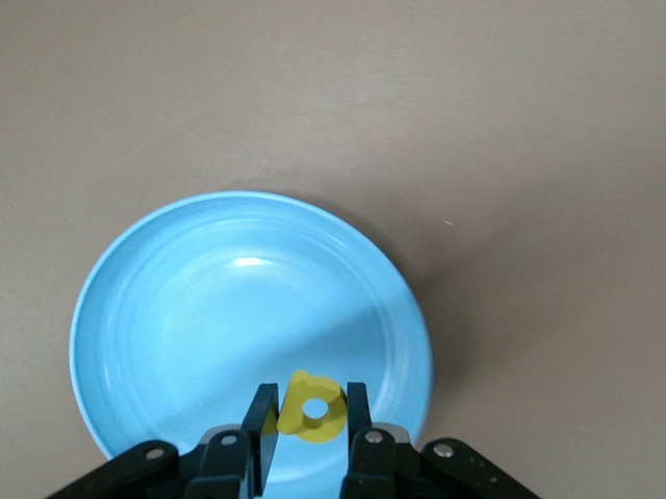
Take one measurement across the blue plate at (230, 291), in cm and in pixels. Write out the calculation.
Real size ≈ 18.5 cm
Edges: (72, 330), (418, 309)
Apparent size = √((418 - 72)² + (330 - 309)²) = 347 px
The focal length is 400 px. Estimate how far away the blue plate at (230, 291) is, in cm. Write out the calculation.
Depth = focal length · real size / apparent size = 400 · 18.5 / 347 = 21.3 cm
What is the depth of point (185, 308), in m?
0.233
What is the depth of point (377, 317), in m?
0.223
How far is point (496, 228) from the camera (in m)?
0.221
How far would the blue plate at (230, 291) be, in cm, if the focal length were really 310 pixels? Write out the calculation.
Depth = focal length · real size / apparent size = 310 · 18.5 / 347 = 16.5 cm
